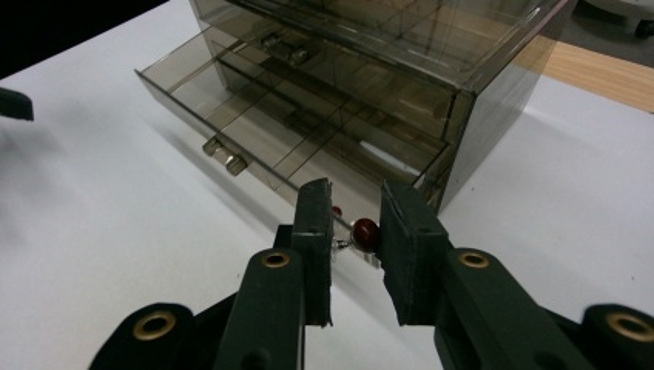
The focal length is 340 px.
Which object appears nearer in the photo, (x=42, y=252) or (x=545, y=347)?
(x=545, y=347)

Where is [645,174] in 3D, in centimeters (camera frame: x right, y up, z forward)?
(21.9, 0.7, 22.9)

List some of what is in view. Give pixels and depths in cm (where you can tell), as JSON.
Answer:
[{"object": "dark red bead", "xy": [366, 233]}, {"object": "smoked plastic drawer cabinet", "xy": [400, 85], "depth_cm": 16.4}]

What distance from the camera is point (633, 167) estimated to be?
233mm

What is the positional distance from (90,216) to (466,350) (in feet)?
0.917

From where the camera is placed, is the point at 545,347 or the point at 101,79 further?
the point at 101,79

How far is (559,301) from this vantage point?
0.186 meters

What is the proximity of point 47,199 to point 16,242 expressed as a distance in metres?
0.038

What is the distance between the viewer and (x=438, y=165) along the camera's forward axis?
0.174 metres

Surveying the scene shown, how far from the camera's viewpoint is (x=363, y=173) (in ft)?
0.812

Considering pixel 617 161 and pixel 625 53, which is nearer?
pixel 617 161

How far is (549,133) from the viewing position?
259mm

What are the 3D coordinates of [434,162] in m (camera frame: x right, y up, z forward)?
(0.053, 0.011, 0.165)

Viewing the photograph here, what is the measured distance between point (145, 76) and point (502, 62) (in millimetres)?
234

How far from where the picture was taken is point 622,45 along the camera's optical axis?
1320mm

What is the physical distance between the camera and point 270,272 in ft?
0.216

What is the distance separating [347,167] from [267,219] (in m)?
0.072

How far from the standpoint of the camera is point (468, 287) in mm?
61
